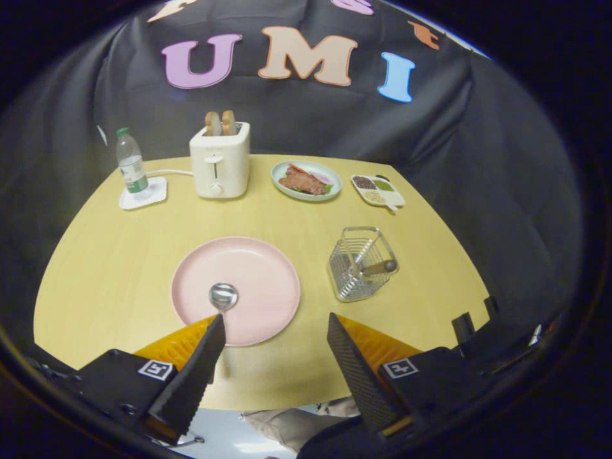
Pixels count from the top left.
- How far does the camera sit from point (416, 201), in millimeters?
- 666 millimeters.
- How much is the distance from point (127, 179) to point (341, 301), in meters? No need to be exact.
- 0.56 meters.
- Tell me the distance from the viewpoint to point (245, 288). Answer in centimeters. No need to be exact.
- 31 centimeters.
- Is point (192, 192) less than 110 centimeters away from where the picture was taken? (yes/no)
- Yes.
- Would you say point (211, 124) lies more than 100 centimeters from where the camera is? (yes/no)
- No.
